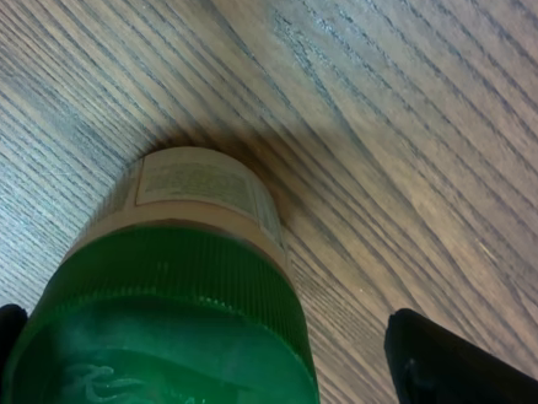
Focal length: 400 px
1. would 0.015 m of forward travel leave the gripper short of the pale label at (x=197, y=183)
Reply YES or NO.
YES
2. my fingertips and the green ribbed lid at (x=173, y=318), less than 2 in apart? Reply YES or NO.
YES
